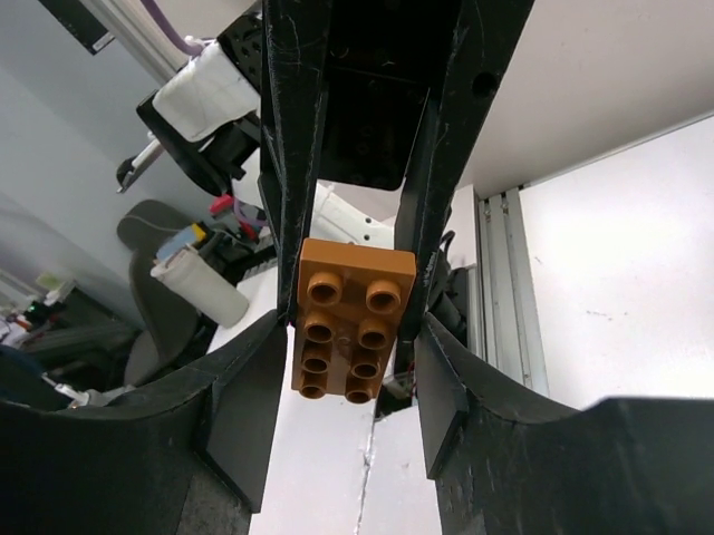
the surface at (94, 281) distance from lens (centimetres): 247
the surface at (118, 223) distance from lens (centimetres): 238
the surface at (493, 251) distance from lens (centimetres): 64
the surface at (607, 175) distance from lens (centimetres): 60
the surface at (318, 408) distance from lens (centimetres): 62
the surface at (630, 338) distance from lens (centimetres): 43
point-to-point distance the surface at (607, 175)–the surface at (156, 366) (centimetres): 194
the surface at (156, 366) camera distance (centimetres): 194
